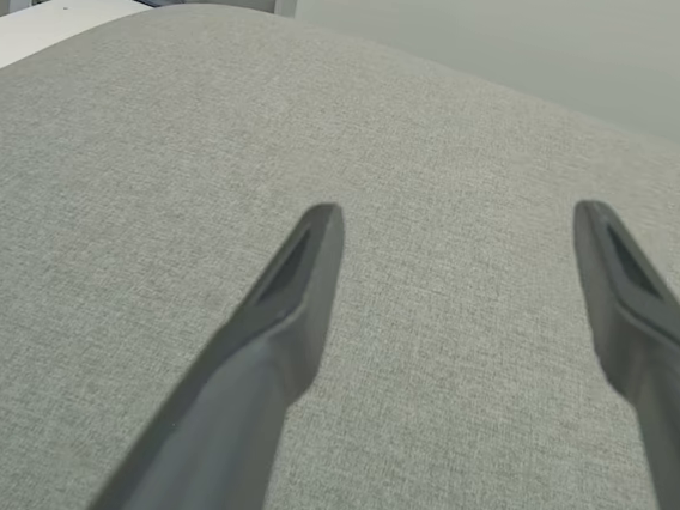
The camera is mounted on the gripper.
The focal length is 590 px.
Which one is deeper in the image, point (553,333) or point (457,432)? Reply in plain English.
Looks like point (553,333).

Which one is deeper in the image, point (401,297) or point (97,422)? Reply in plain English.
Looks like point (401,297).

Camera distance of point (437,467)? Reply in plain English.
I'd say 21.8 centimetres.

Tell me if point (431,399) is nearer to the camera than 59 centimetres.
yes

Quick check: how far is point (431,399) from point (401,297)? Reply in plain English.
roughly 5.0 centimetres

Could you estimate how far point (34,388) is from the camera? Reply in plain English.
That's 22.1 centimetres.

